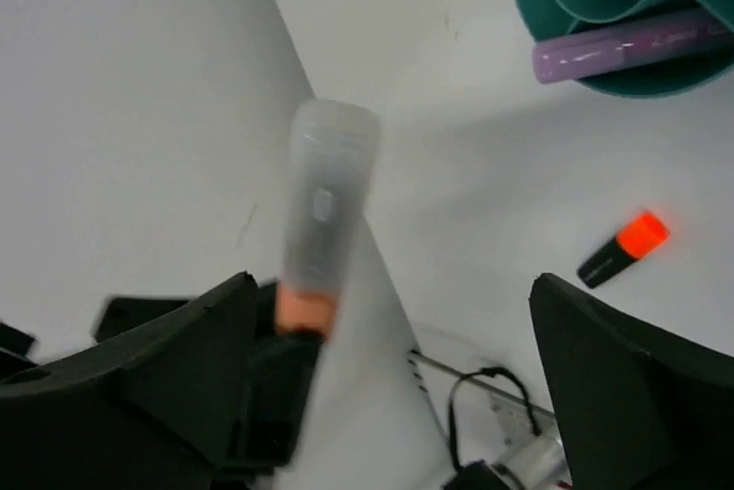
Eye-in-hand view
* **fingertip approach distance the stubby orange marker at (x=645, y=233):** 14.8 cm
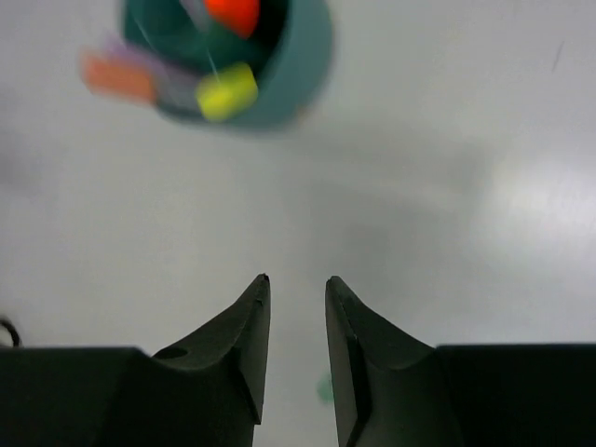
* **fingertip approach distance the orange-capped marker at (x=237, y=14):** 14.9 cm
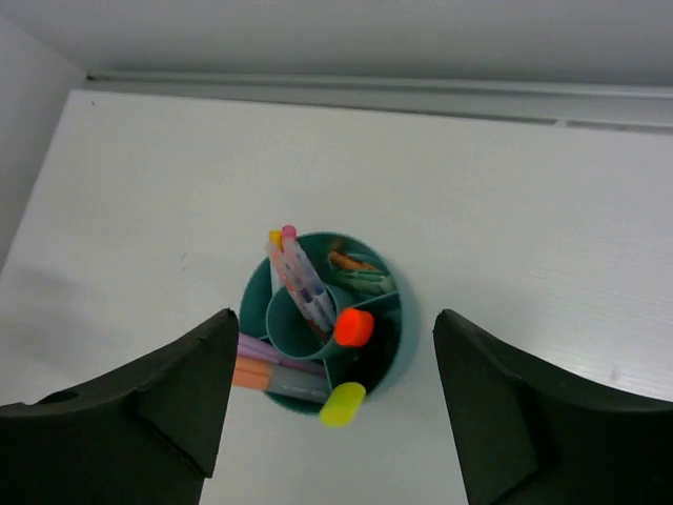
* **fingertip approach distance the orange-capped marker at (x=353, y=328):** 6.7 cm
